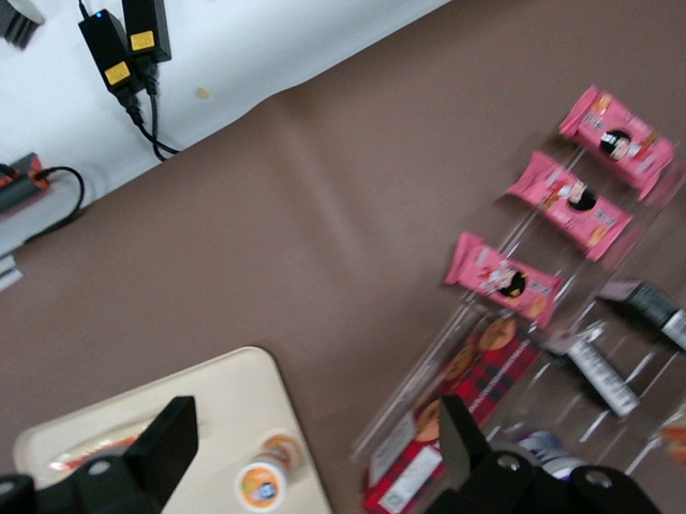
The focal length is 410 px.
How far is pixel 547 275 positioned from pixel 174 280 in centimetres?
46.6

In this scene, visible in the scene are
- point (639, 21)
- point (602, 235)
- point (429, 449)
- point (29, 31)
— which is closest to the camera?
point (429, 449)

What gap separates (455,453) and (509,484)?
29 mm

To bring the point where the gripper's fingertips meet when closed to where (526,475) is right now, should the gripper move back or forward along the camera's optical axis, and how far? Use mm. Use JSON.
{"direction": "back", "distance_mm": 64}

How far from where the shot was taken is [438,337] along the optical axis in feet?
1.653

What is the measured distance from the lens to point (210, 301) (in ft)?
1.786

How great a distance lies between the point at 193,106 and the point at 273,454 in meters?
0.469

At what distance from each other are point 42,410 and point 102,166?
35.0 centimetres

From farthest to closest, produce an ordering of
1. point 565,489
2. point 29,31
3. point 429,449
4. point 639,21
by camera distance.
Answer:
point 29,31, point 639,21, point 429,449, point 565,489

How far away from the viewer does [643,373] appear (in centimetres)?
45.8

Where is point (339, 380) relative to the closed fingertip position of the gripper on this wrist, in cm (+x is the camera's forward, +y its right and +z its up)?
(36.1, -0.1, -10.1)

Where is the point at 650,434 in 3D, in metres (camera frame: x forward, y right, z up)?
(0.454, 0.335, -0.196)

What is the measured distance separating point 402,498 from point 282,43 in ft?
1.779

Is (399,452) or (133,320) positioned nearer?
(399,452)

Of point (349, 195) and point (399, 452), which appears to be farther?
point (349, 195)

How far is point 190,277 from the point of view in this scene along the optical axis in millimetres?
550

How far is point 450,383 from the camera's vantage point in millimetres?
455

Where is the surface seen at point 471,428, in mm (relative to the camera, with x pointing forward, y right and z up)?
(114, 34, -47)

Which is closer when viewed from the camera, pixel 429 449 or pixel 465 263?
pixel 429 449

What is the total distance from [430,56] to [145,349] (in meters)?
0.540

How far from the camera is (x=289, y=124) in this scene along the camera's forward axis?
0.546 m

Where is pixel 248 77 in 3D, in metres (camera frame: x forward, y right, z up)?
(0.552, -0.134, 0.242)

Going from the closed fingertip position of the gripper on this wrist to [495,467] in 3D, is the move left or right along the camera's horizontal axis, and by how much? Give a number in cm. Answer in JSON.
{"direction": "right", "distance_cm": 4.3}

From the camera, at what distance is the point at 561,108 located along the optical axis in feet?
1.649

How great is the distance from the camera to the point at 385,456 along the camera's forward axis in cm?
45.9

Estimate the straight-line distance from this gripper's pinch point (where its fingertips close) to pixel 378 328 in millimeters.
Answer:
365

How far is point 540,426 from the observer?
18.16 inches
